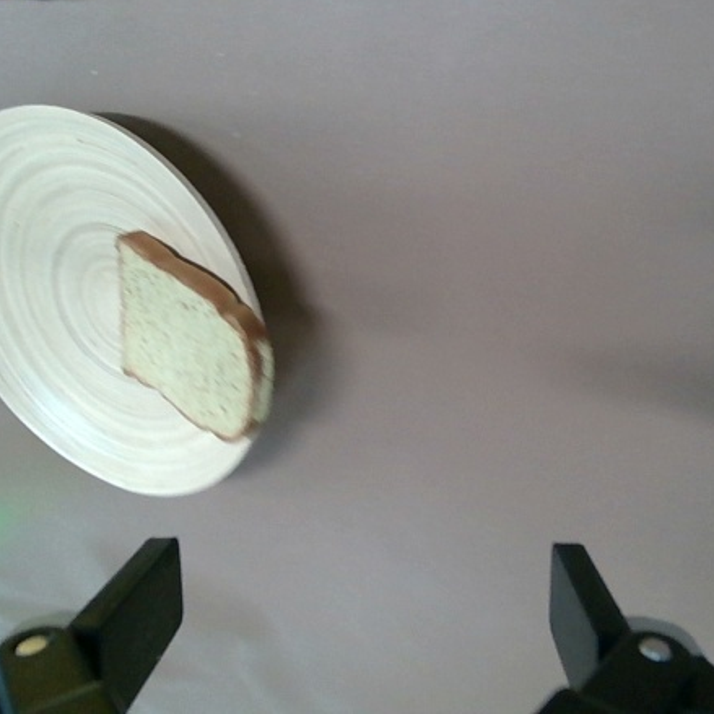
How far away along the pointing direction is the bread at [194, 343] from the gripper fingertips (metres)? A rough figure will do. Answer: 0.26 metres
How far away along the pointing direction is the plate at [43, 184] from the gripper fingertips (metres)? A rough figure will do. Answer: 0.30 metres
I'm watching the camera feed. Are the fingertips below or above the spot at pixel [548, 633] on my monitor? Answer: Above
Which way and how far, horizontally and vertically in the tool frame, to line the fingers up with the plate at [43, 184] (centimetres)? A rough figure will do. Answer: 25 centimetres left, 13 centimetres up
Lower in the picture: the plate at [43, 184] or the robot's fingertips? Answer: The robot's fingertips
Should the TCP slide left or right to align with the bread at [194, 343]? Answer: Left
